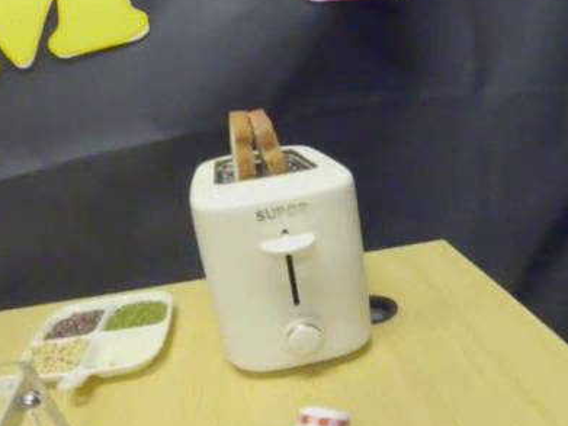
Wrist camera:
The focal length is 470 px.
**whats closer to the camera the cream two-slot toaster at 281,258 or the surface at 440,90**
cream two-slot toaster at 281,258

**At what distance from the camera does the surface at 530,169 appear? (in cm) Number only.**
64.2

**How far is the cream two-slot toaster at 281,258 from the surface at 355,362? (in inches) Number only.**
4.8

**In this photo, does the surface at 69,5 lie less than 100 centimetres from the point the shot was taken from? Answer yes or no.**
Yes

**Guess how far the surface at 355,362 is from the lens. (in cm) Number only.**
35.2

